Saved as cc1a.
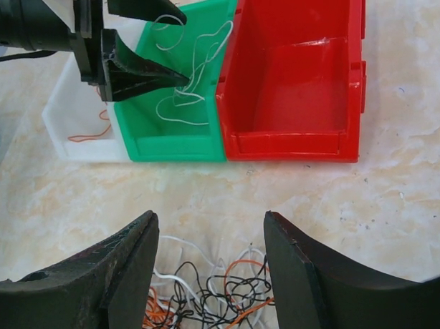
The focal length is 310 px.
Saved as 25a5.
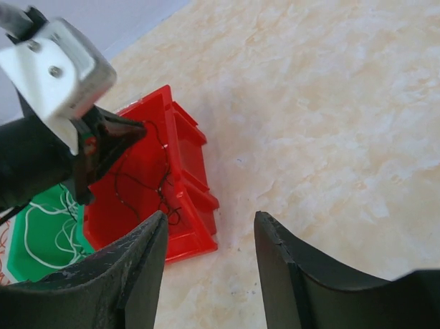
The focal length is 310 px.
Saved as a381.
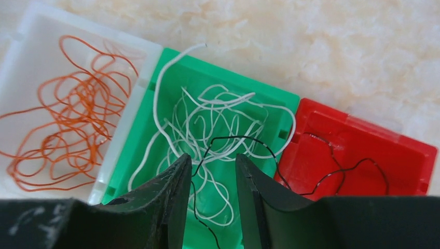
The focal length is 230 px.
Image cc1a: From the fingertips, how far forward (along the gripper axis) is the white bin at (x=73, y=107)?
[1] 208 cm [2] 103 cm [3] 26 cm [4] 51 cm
3

